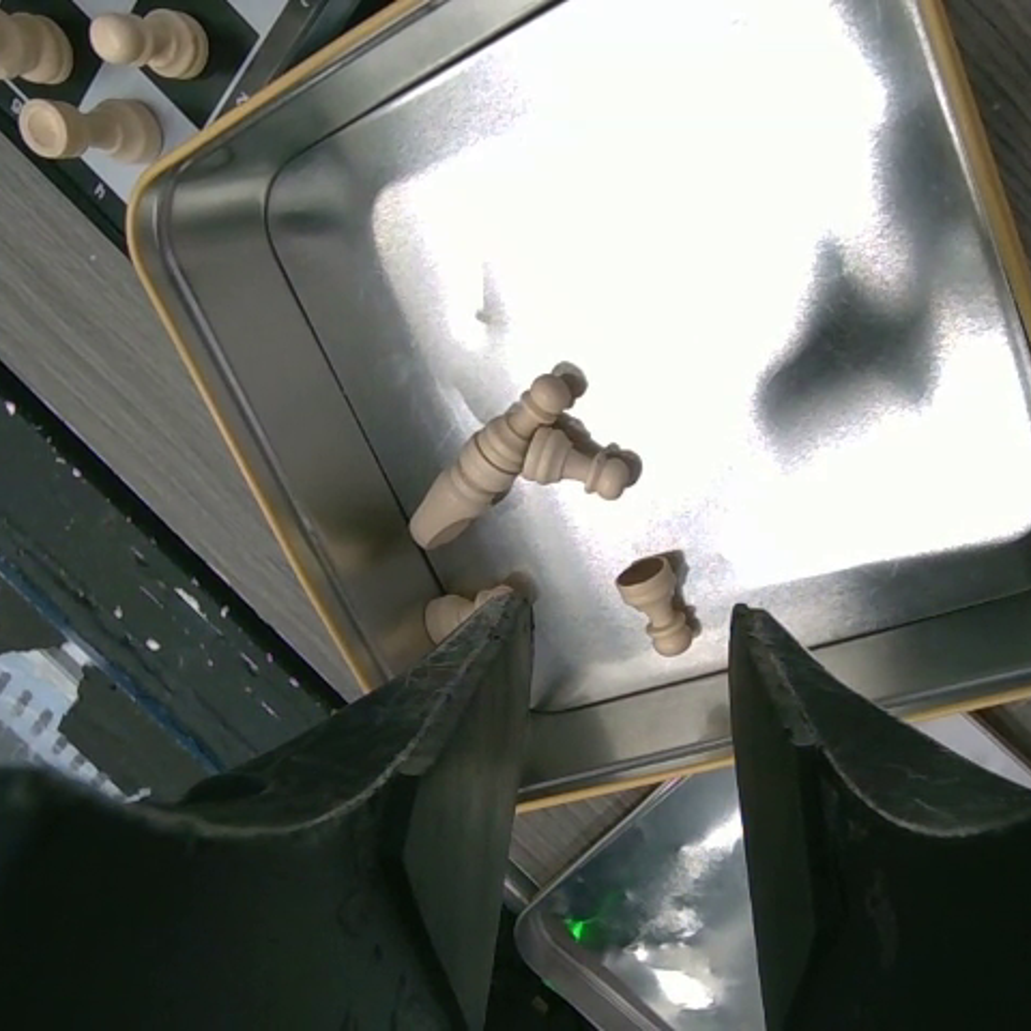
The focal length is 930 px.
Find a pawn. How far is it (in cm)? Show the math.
Pixel: (160, 41)
Endpoints: (91, 44), (207, 44)
Size in the image = 207 - 91 = 116 px
Real size ≈ 2.7 cm
Depth = focal length × real size / size in the image = 930 × 2.7 / 116 = 21.6 cm
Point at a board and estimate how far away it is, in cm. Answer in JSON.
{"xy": [192, 97], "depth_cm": 24.4}
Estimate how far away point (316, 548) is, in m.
0.245
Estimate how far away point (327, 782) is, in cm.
7.7
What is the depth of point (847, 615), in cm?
26.3
